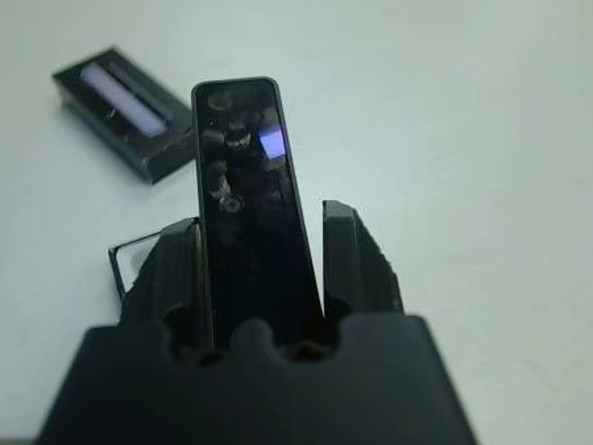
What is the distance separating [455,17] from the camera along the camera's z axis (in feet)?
1.348

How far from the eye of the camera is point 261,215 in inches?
4.37

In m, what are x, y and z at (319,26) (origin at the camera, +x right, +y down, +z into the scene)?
(0.021, -0.187, 0.382)

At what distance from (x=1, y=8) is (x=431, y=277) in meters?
0.447

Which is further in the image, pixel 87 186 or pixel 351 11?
pixel 351 11

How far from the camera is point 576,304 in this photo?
0.241m

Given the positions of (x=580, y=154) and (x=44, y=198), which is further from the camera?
(x=580, y=154)

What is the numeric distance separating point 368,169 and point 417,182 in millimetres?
35

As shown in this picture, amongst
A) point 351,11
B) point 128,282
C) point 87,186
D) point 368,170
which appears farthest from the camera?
point 351,11

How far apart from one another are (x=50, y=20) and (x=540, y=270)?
447mm

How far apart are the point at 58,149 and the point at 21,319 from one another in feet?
0.413

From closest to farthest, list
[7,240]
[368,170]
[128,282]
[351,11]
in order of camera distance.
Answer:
[128,282] < [7,240] < [368,170] < [351,11]

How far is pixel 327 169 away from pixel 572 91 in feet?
0.791

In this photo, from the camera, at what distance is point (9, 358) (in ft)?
0.610

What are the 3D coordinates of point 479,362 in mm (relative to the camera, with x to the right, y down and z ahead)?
(97, 75, 215)

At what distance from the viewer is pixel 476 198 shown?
11.01 inches

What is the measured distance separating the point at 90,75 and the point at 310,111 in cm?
16.6

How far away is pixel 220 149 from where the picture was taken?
0.119 metres

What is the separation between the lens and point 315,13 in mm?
394

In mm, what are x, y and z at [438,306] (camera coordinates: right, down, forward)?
(81, 48, 231)

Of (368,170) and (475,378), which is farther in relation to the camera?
(368,170)

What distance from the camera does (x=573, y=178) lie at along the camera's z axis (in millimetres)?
299

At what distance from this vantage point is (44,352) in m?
0.190
